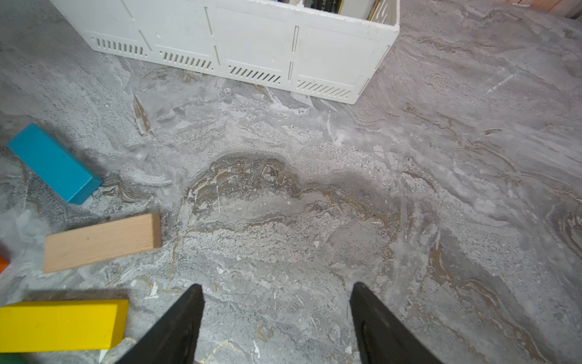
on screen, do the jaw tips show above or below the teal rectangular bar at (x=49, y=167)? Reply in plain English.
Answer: The jaw tips appear below the teal rectangular bar at (x=49, y=167) in the image.
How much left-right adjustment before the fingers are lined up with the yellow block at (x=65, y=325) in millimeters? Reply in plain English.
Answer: The TCP must translate sideways to align with the yellow block at (x=65, y=325), by 173 millimetres left.
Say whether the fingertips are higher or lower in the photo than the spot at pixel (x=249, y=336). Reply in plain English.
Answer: The fingertips are higher in the photo.
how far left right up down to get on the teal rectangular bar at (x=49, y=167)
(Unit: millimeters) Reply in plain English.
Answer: Aligning the claw with the teal rectangular bar at (x=49, y=167) in the gripper's frame takes 226 millimetres left and 9 millimetres up.
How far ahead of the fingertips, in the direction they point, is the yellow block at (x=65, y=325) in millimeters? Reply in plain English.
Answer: Looking down the gripper's axis, the fingertips are behind the yellow block at (x=65, y=325) by 34 millimetres.
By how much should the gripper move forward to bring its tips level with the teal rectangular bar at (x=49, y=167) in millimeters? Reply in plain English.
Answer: In the gripper's forward direction, the gap from the tips to the teal rectangular bar at (x=49, y=167) measures 118 millimetres.
